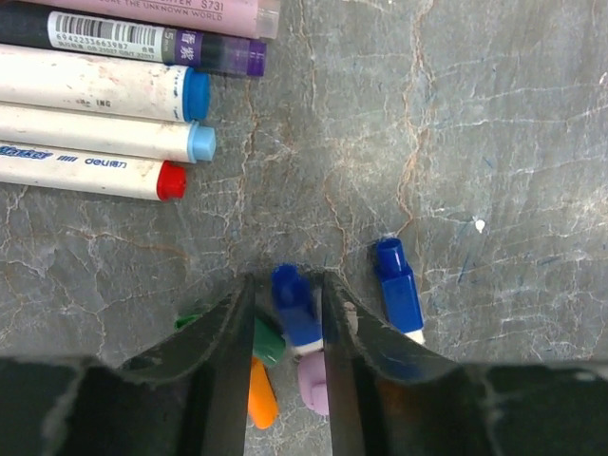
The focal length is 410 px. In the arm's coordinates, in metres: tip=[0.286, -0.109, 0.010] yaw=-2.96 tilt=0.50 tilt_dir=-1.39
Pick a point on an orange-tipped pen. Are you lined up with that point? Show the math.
Orange-tipped pen: pixel (262, 408)
Spot straight below the gripper: (287, 280)
Error right in the image ~ -0.010 m
Error up in the image ~ -0.055 m
Image right, in the arm's axes = (cos(yaw), sin(yaw)) = (cos(-2.96), sin(-2.96)) = (-0.984, -0.181)
Image up, in the arm's axes = (-sin(yaw), cos(yaw)) = (0.181, -0.984)
Move = error right * image right + error up * image up = -0.010 * (-0.984, -0.181) + (-0.055) * (0.181, -0.984) = (0.000, 0.056) m
Goal = tip + move = (0.286, -0.109) + (0.000, 0.056) = (0.286, -0.053) m
Distance to move = sqrt(0.000**2 + 0.056**2) = 0.056 m
Lined up (within 0.02 m)? 0.056 >= 0.02, so no
